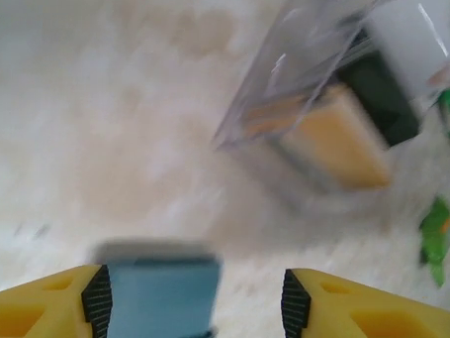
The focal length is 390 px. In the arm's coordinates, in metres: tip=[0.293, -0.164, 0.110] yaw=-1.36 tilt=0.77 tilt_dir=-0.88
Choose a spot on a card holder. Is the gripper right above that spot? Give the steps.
Card holder: at (341, 138)
Where the gripper would land: (49, 200)
Gap right in the picture ≈ 0.137 m
Gap up in the picture ≈ 0.023 m
Picture right, in the arm's axes = (cos(yaw), sin(yaw)) = (cos(-1.36), sin(-1.36)) = (0.209, -0.978)
Picture up, in the arm's axes = (-sin(yaw), cos(yaw)) = (0.978, 0.209)
Move = gap right * picture right + gap up * picture up = 0.137 * (0.209, -0.978) + 0.023 * (0.978, 0.209) = (0.051, -0.129) m
Goal = tip + move = (0.293, -0.164) + (0.051, -0.129) = (0.344, -0.293) m
Distance to move = sqrt(0.051^2 + (-0.129)^2) = 0.139 m
Lined up (within 0.02 m)? 0.139 >= 0.02, so no
